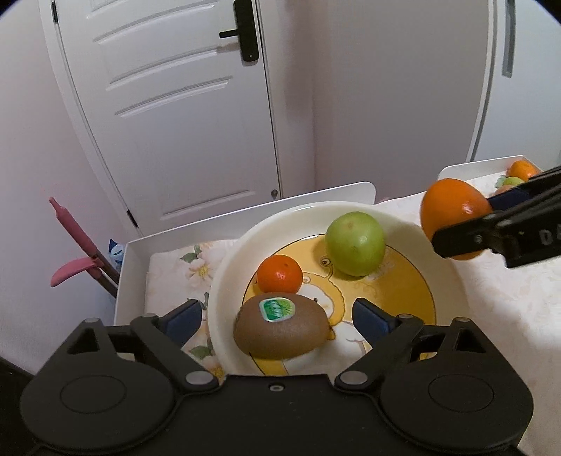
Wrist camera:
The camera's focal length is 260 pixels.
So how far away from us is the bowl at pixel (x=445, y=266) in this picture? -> around 18.6 cm
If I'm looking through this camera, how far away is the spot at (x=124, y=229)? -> around 115.3 cm
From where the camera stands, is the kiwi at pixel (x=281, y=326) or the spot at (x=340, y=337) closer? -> the kiwi at pixel (x=281, y=326)
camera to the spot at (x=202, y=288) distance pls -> around 22.5 cm
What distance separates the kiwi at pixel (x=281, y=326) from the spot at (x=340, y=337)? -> around 5.6 cm
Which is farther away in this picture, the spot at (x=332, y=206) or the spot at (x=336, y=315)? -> the spot at (x=332, y=206)
